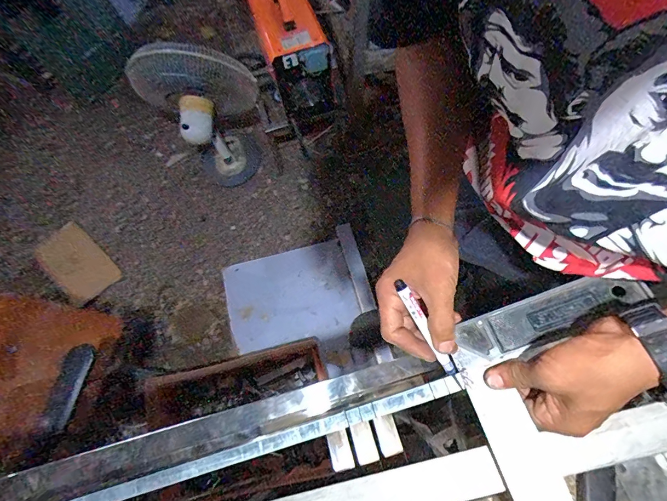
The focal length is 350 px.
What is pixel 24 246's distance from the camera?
1262 millimetres

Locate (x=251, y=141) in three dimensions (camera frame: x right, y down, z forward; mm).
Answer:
(-383, -512, 1635)

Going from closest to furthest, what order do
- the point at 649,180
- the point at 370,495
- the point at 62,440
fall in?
the point at 649,180 → the point at 370,495 → the point at 62,440

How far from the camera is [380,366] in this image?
0.428 meters

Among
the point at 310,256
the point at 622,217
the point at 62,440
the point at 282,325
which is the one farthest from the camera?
the point at 310,256

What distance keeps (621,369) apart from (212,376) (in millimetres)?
1090

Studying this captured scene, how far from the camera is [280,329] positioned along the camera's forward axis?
1272 millimetres

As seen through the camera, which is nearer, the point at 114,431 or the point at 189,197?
the point at 114,431

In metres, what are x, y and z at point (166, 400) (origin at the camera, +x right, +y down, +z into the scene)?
(-0.516, 0.463, 1.076)

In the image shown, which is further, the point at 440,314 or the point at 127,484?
the point at 127,484

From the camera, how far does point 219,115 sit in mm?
1405

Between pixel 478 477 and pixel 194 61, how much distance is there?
4.013 ft

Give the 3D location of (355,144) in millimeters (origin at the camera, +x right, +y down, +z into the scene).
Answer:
(99, -468, 1552)

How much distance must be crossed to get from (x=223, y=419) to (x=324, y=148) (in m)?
1.349

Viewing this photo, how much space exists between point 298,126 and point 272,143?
25.4 cm

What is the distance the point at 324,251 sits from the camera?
1.428m

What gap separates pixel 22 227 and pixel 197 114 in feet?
2.615

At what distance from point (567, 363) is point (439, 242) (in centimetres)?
14.1

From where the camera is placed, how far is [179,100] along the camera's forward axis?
1.193 meters

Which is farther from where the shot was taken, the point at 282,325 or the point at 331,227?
the point at 331,227

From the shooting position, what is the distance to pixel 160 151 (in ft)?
5.069

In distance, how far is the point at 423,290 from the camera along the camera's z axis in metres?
0.325

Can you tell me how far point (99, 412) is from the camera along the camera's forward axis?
100.3cm
